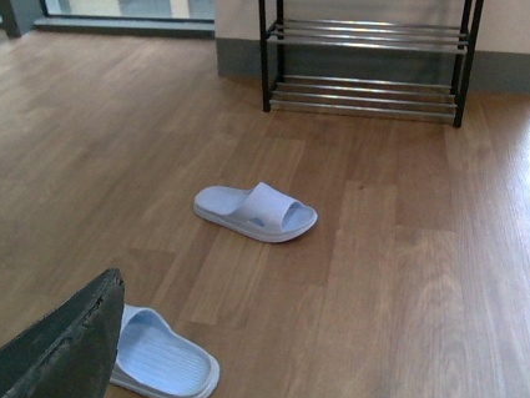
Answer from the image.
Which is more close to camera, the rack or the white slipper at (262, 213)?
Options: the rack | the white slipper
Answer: the white slipper
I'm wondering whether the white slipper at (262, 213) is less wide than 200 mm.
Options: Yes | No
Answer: Yes
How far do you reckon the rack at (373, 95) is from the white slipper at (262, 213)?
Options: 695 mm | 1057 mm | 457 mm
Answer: 695 mm
